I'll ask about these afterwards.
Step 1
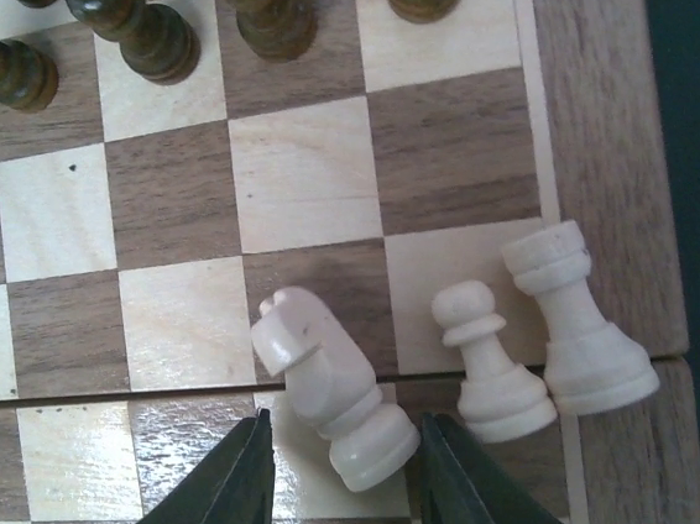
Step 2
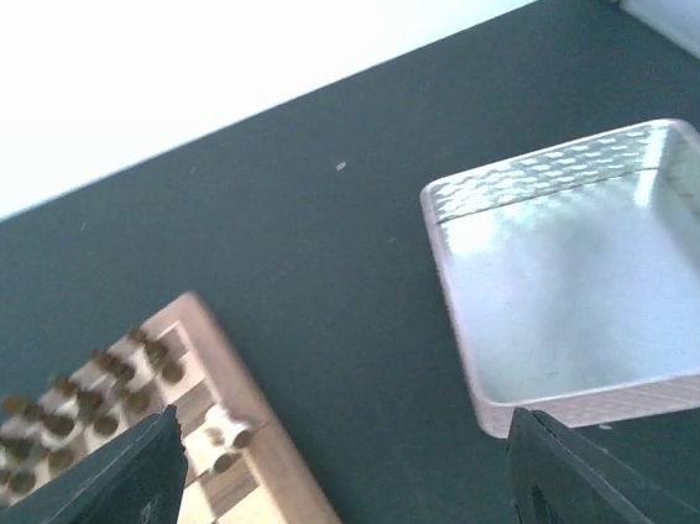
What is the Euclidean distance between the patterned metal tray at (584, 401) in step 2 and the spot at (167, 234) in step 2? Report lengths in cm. 39.5
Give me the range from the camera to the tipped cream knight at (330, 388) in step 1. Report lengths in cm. 8.6
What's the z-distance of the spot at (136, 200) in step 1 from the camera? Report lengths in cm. 10.8
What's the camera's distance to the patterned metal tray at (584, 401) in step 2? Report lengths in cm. 24.3
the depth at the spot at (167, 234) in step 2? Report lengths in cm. 48.1
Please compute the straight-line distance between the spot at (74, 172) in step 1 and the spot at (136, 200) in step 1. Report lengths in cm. 1.8
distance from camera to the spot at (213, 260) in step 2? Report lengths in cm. 43.8
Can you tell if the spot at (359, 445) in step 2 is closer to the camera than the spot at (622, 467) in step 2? no
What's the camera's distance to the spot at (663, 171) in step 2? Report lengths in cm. 34.3
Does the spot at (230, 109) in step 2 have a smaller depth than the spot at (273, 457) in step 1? no
